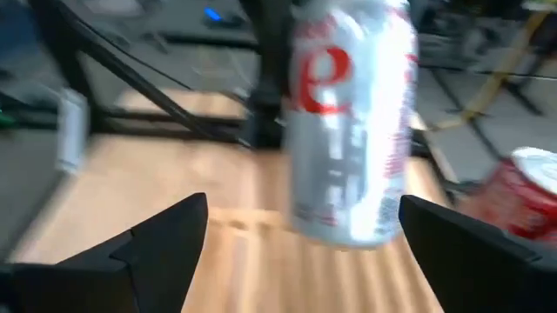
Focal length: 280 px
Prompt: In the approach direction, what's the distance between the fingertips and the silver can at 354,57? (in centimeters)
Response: About 4.4 centimeters.

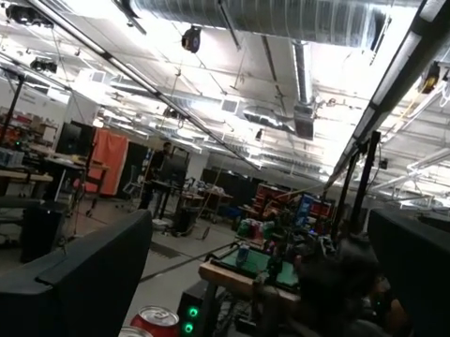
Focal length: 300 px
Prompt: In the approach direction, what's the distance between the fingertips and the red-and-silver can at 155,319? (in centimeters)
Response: About 20.0 centimeters.

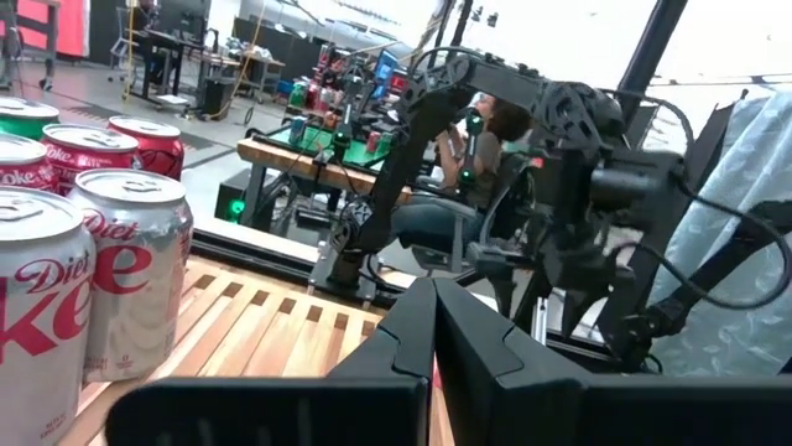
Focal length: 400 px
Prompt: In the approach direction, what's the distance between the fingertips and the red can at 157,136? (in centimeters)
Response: About 25.1 centimeters.

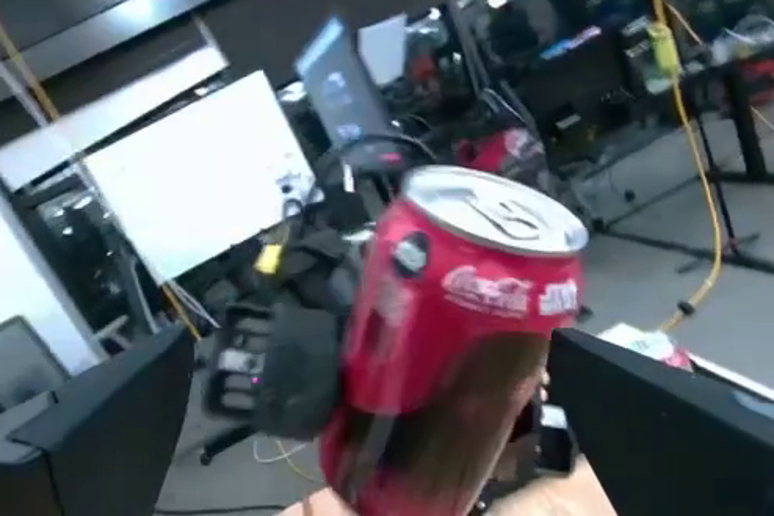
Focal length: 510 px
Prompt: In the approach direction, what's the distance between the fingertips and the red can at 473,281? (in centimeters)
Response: About 2.6 centimeters.

